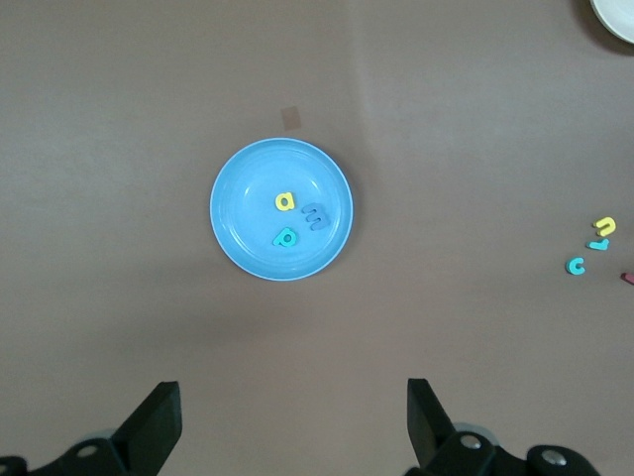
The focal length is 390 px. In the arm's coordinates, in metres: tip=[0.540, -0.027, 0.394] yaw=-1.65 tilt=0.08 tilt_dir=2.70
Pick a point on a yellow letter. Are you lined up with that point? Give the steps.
Yellow letter: at (285, 202)
Where the gripper would land: (320, 240)
Offset right in the picture ~ -0.049 m
Offset up in the picture ~ 0.055 m
Picture right, in the arm's axes = (cos(yaw), sin(yaw)) = (cos(-1.65), sin(-1.65)) = (-0.079, -0.997)
Picture up, in the arm's axes = (-sin(yaw), cos(yaw)) = (0.997, -0.079)
Move = offset right * picture right + offset up * picture up = -0.049 * (-0.079, -0.997) + 0.055 * (0.997, -0.079) = (0.059, 0.045) m
Goal = tip + move = (0.540, -0.027) + (0.059, 0.045) = (0.599, 0.018) m
Length of the move = sqrt(0.059**2 + 0.045**2) = 0.074 m
Lined up (within 0.02 m)? 0.074 >= 0.02, so no
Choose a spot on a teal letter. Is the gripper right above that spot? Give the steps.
Teal letter: at (285, 237)
Where the gripper would land: (320, 240)
Offset right in the picture ~ -0.051 m
Offset up in the picture ~ 0.006 m
Picture right, in the arm's axes = (cos(yaw), sin(yaw)) = (cos(-1.65), sin(-1.65)) = (-0.079, -0.997)
Picture up, in the arm's axes = (-sin(yaw), cos(yaw)) = (0.997, -0.079)
Move = offset right * picture right + offset up * picture up = -0.051 * (-0.079, -0.997) + 0.006 * (0.997, -0.079) = (0.010, 0.050) m
Goal = tip + move = (0.540, -0.027) + (0.010, 0.050) = (0.550, 0.023) m
Length of the move = sqrt(0.010**2 + 0.050**2) = 0.051 m
Lined up (within 0.02 m)? 0.051 >= 0.02, so no
